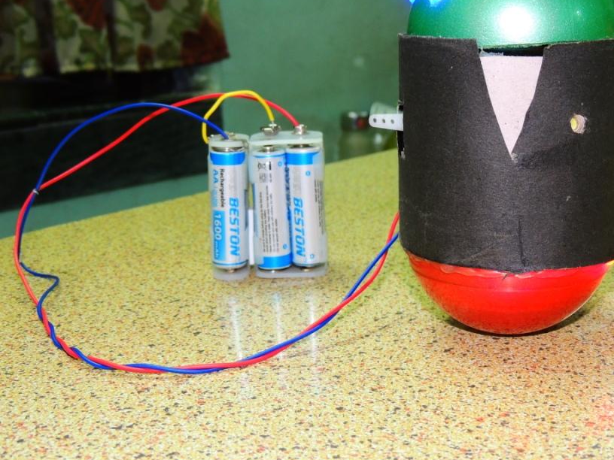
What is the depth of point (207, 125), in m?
0.314
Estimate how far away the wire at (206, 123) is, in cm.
35.3
